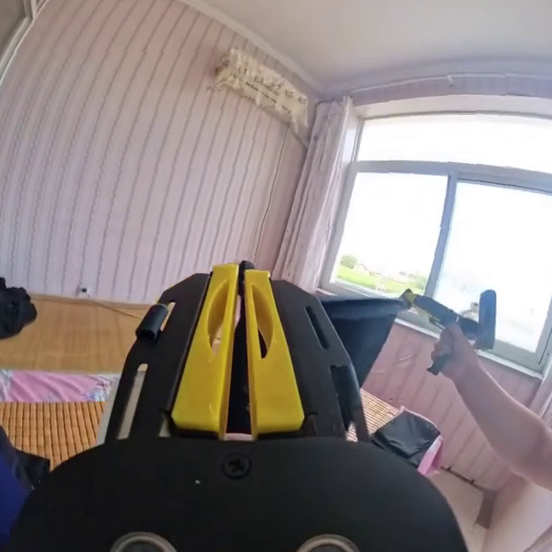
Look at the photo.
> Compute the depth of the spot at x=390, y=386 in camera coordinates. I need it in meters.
It's about 1.921 meters away.
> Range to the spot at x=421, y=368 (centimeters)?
About 179.6 centimeters.
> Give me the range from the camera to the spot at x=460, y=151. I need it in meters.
Depth: 2.139 meters.
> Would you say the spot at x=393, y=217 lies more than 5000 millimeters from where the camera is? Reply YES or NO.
NO
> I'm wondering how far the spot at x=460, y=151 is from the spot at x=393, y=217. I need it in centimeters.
Around 105.4 centimeters.
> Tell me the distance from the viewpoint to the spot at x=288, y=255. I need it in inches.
It's roughly 109.5 inches from the lens.
